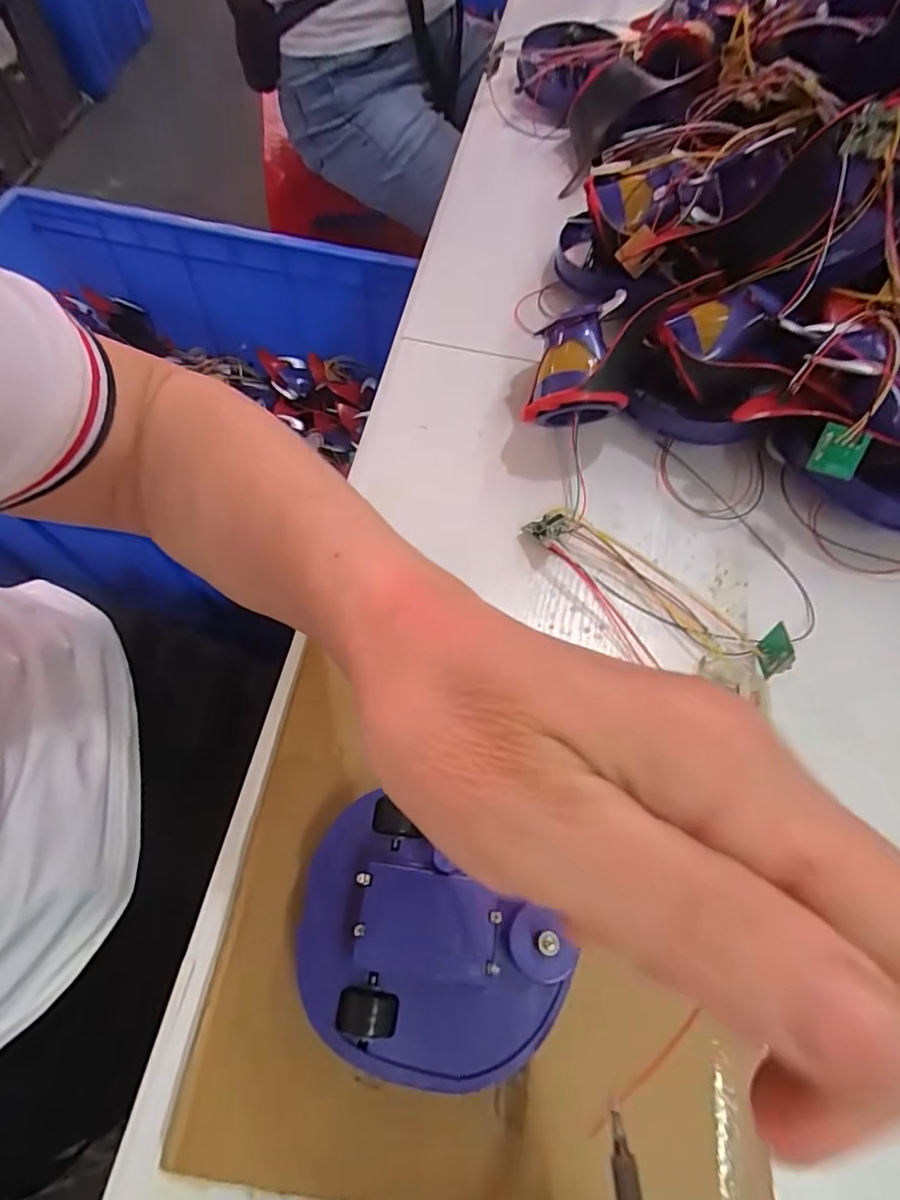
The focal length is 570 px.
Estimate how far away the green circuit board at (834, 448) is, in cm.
30.3
